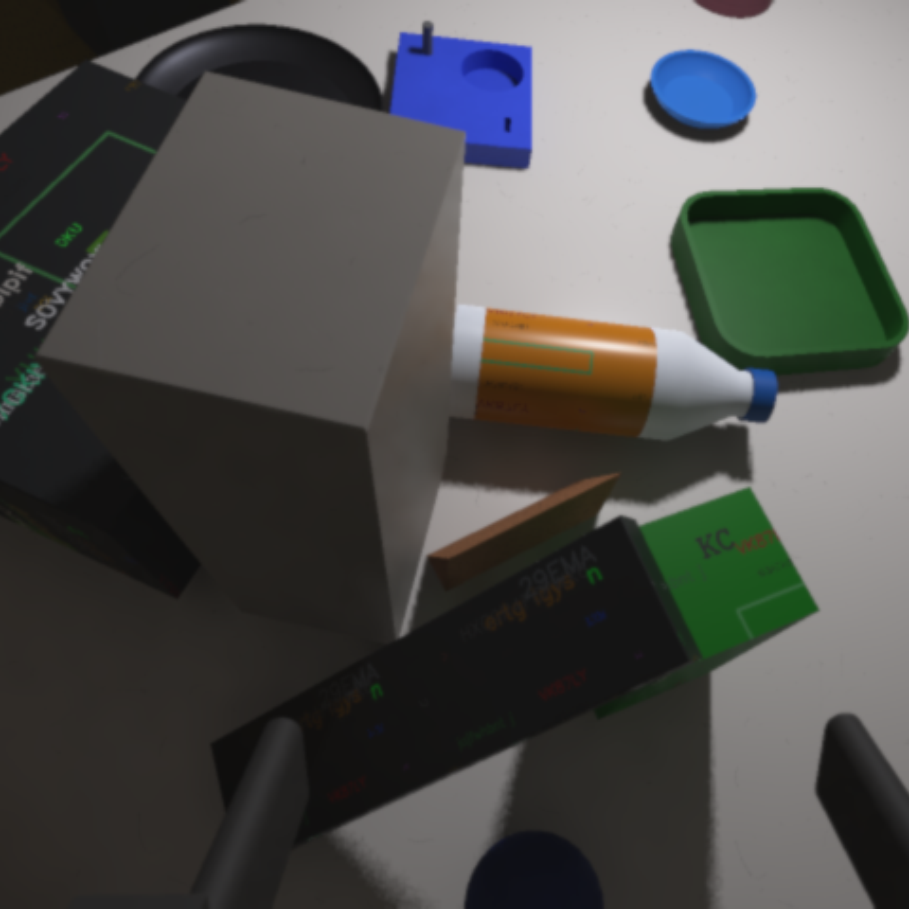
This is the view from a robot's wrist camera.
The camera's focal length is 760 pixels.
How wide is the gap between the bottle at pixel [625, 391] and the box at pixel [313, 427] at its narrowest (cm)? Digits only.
1.7
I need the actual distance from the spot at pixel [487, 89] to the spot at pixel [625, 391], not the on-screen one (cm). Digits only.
30.1
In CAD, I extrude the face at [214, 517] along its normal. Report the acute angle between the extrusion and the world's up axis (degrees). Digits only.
90
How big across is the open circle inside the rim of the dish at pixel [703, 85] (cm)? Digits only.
7.4
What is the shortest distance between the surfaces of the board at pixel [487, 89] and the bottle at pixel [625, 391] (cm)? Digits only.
15.5
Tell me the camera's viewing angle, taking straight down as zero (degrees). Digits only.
27
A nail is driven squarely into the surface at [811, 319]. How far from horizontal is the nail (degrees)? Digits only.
90
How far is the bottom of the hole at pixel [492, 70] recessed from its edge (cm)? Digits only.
1.6
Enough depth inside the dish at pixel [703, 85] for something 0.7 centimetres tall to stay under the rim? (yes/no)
Yes.
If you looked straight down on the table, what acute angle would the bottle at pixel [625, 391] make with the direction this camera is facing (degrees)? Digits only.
88
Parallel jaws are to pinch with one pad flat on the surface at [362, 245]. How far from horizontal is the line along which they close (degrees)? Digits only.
90
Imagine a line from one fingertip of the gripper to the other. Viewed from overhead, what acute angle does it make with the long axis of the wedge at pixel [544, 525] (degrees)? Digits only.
29
